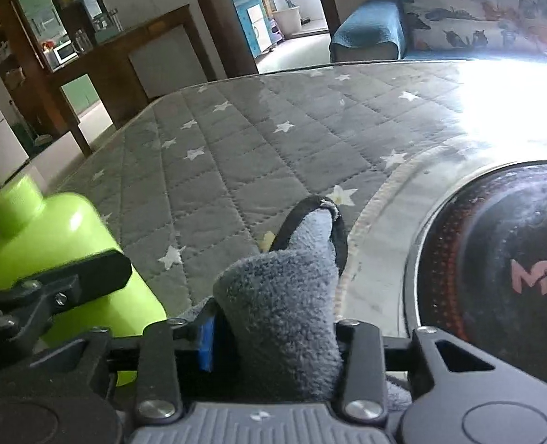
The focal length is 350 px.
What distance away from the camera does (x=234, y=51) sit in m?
2.134

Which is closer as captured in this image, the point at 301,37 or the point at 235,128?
the point at 235,128

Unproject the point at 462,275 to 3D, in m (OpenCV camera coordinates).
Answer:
(0.106, 0.030, 0.175)

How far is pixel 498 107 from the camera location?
0.932ft

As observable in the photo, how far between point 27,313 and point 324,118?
0.318 m

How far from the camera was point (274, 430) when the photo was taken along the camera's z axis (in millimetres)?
51

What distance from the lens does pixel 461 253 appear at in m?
0.186

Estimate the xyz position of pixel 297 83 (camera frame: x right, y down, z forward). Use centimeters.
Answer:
(3.3, -18.7, 44.7)

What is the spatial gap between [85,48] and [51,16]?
6.979 feet

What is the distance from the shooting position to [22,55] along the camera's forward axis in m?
2.777

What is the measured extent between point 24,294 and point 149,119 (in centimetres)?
47.7

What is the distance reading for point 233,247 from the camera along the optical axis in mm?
242

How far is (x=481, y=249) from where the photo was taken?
183 mm

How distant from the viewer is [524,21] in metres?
1.045

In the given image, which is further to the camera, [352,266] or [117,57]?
[117,57]

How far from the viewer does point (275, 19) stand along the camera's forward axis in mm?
3283

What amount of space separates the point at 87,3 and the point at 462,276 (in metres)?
3.226

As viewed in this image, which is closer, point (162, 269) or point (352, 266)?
point (352, 266)

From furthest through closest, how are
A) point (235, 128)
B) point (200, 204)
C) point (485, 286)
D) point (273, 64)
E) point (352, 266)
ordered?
point (273, 64) > point (235, 128) > point (200, 204) > point (352, 266) > point (485, 286)

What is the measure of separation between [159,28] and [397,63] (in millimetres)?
1799

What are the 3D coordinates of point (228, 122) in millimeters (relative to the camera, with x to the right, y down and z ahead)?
(-53, -119, 408)

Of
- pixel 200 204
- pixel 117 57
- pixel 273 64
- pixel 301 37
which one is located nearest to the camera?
pixel 200 204

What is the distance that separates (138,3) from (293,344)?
2.623 metres
